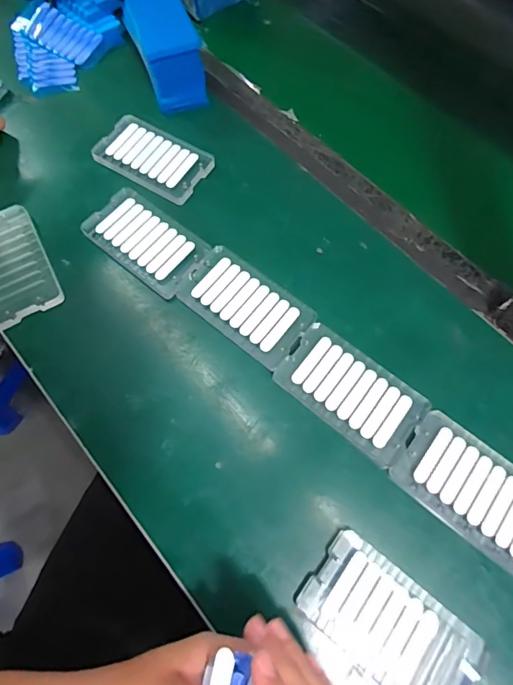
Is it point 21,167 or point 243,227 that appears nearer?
point 243,227

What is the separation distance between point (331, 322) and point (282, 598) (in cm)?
22.8

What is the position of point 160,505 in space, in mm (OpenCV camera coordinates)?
(-78, 130, 366)

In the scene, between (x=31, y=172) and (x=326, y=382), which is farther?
(x=31, y=172)

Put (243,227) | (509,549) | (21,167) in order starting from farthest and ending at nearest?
1. (21,167)
2. (243,227)
3. (509,549)

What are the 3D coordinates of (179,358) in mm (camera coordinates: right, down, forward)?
(-71, 14, 403)

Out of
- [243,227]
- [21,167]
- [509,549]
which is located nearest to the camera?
[509,549]

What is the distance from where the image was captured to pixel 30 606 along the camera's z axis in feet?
1.692

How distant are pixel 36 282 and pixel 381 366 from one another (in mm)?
332

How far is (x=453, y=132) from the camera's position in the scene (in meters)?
0.505

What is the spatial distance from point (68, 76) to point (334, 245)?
402 millimetres

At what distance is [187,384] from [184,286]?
95mm

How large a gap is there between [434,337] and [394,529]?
6.74 inches

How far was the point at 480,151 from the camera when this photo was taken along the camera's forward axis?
49.4cm

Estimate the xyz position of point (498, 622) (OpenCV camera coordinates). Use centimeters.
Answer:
(17.7, 20.4, 34.7)

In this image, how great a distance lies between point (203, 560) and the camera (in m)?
0.354

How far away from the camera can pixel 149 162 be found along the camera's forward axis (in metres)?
0.466

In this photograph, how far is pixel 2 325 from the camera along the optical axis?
0.404m

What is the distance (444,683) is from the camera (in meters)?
0.329

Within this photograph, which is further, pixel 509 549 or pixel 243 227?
pixel 243 227

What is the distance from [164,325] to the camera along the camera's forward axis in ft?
1.357

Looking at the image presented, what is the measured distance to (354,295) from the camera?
1.423 feet

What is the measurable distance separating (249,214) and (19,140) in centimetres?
29.4
